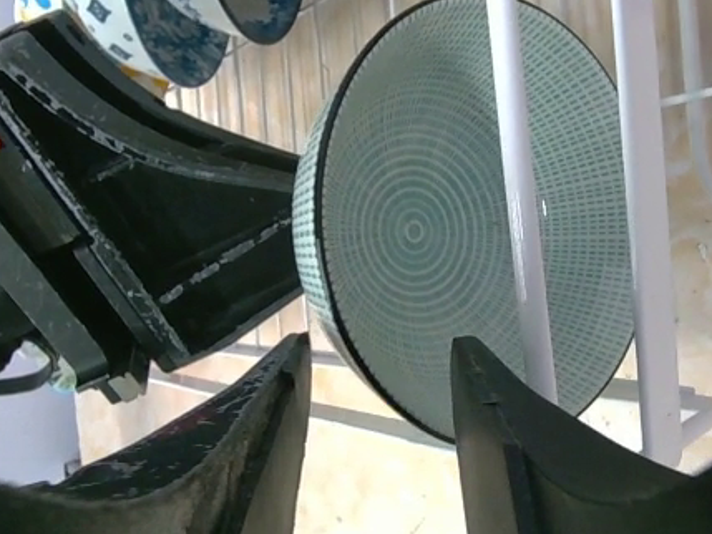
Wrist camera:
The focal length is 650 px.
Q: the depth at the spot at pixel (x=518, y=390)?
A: It's 10.4 cm away.
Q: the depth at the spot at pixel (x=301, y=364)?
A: About 12.7 cm from the camera.
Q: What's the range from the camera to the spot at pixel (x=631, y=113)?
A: I'd say 12.3 cm.
